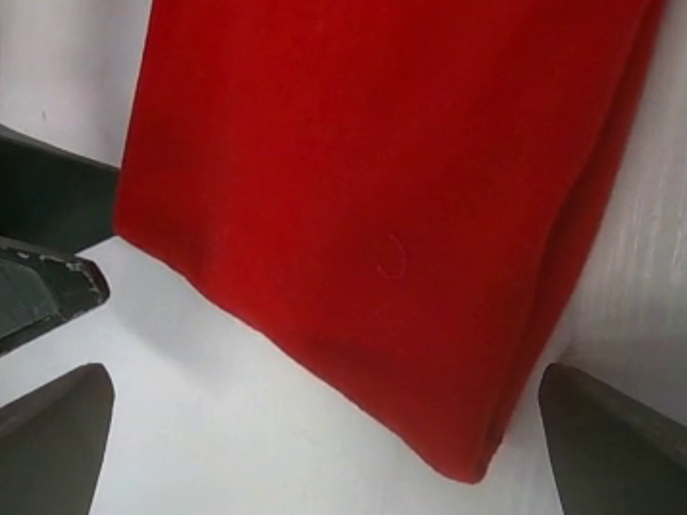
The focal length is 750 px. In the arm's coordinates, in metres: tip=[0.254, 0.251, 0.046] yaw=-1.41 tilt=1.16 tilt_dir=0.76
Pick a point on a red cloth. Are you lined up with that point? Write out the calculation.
Red cloth: at (401, 33)
Going straight down, the gripper lands at: (414, 382)
Offset right in the picture: about 0.000 m
Offset up in the picture: about 0.076 m
Picture right, in the arm's axes = (cos(yaw), sin(yaw)) = (cos(-1.41), sin(-1.41)) = (0.160, -0.987)
Picture up, in the arm's axes = (-sin(yaw), cos(yaw)) = (0.987, 0.160)
Move = offset right * picture right + offset up * picture up = 0.000 * (0.160, -0.987) + 0.076 * (0.987, 0.160) = (0.075, 0.012) m
New position = tip + move = (0.254, 0.251) + (0.075, 0.012) = (0.329, 0.263) m
Length of the move = sqrt(0.075^2 + 0.012^2) = 0.076 m
Lined up (within 0.02 m)? 0.076 >= 0.02, so no
